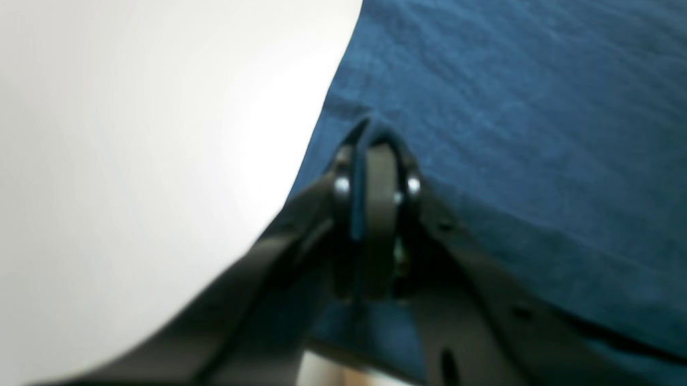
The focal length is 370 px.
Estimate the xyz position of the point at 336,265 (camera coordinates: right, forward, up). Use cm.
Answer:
(-0.2, 10.1, -2.0)

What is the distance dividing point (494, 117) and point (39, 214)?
0.780ft

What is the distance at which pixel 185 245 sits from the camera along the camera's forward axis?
0.583 feet

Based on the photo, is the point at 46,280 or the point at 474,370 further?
the point at 46,280

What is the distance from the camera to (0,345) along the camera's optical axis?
0.16m

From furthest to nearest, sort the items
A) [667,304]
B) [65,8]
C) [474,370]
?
1. [65,8]
2. [667,304]
3. [474,370]

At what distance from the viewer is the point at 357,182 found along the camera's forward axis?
10.2cm

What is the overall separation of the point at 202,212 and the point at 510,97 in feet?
0.59

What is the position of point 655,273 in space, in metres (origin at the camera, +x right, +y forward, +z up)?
(0.159, 0.176, -0.041)

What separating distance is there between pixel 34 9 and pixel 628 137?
0.37 metres

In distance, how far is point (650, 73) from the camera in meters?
0.22

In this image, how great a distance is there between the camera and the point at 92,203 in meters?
0.19

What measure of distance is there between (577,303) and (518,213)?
5.1 centimetres

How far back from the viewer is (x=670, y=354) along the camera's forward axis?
0.16 metres

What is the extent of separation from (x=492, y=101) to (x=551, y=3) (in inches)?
3.65

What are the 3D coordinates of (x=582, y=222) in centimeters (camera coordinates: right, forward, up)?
(12.5, 18.5, -1.6)

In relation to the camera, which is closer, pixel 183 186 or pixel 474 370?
pixel 474 370

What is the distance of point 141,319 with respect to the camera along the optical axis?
165 millimetres

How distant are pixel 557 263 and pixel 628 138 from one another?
93 millimetres

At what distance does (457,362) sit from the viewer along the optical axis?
0.07m

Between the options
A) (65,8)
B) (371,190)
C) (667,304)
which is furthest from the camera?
(65,8)

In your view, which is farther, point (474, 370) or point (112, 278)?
point (112, 278)

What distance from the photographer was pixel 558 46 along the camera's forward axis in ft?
0.72
